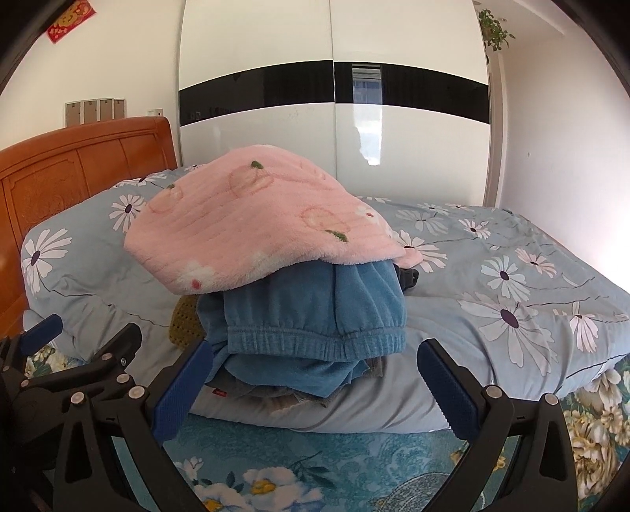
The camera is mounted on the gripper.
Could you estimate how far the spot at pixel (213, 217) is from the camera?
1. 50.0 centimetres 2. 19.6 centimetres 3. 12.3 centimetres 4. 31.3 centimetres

2

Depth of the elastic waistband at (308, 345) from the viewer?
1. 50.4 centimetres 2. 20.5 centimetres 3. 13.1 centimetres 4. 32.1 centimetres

2

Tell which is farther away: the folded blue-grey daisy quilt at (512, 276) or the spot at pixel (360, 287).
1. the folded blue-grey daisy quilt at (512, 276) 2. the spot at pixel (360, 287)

1

